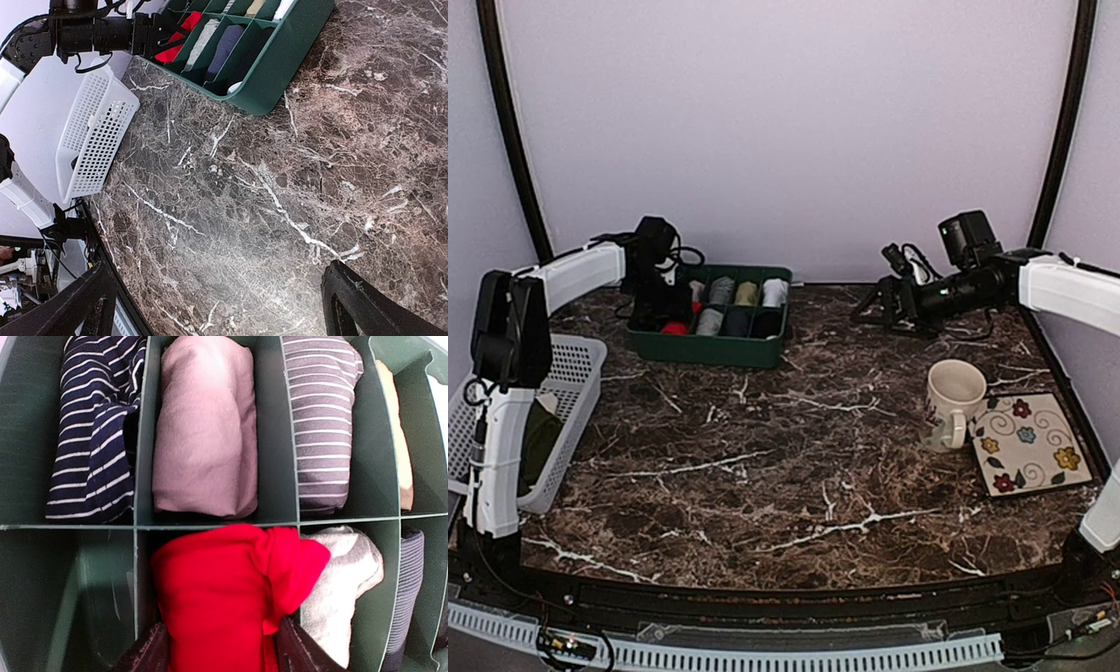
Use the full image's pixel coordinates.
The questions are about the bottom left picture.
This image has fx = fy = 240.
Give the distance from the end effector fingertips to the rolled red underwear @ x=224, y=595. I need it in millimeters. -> 31
